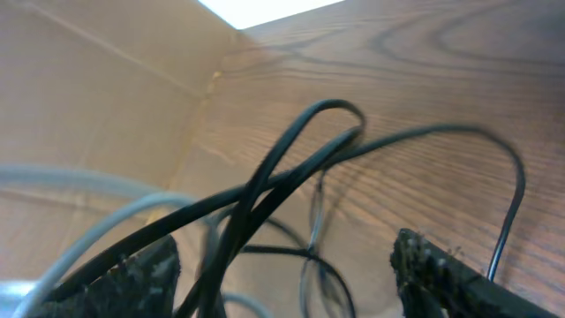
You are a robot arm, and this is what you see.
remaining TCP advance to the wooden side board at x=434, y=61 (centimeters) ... 29
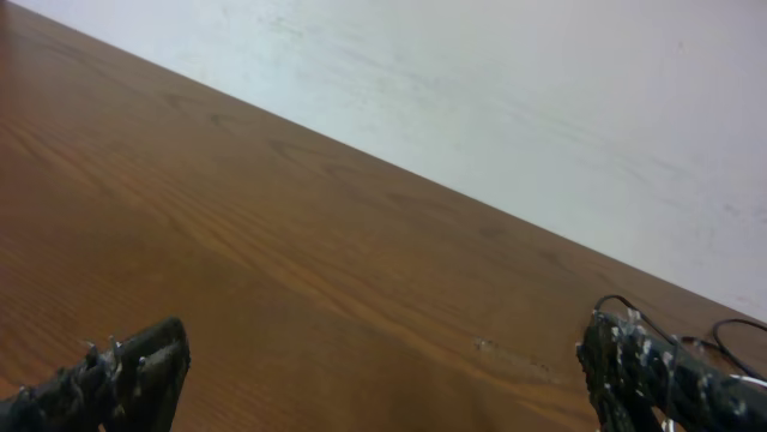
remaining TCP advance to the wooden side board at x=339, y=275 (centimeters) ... 25
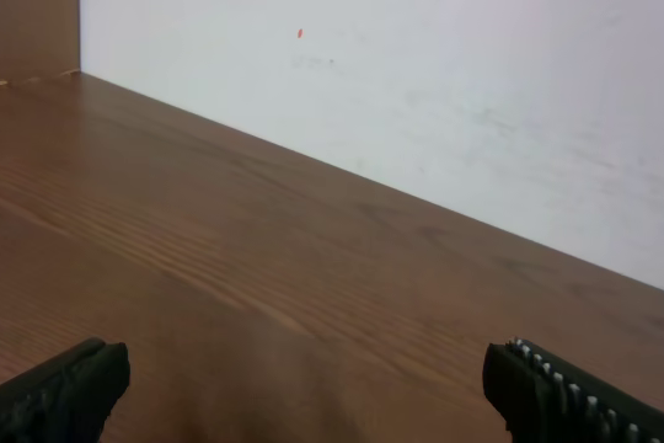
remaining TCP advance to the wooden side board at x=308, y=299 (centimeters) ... 22
